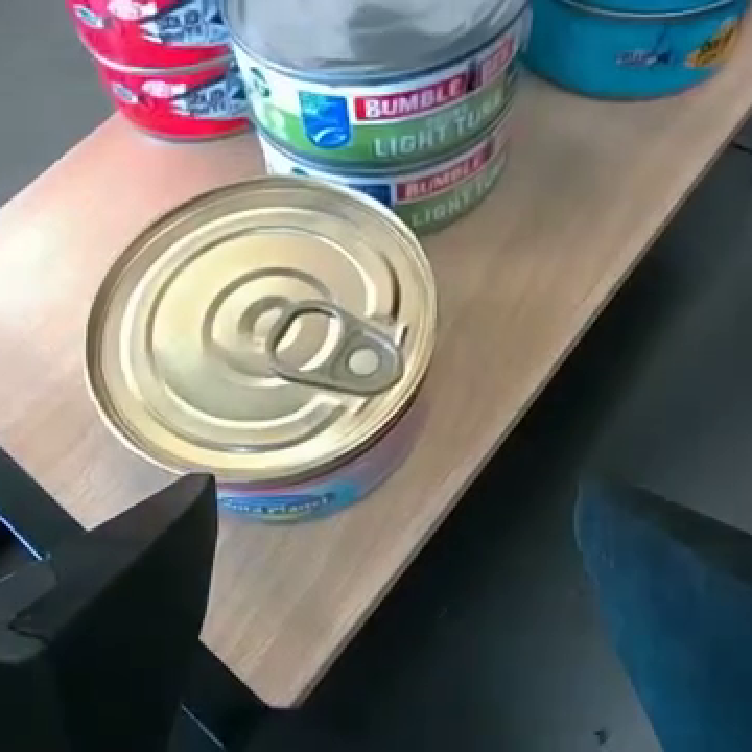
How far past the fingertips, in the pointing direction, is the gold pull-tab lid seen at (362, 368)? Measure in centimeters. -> About 5.0 centimeters along the axis.
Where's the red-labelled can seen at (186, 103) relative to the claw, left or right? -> Pretty sure it's left.
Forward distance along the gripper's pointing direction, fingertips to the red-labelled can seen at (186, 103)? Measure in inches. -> That'd be 6.4 inches.
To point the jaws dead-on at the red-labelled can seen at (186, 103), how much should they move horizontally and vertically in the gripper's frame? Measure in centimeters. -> Move 6.5 centimeters to the left and 6.7 centimeters up.
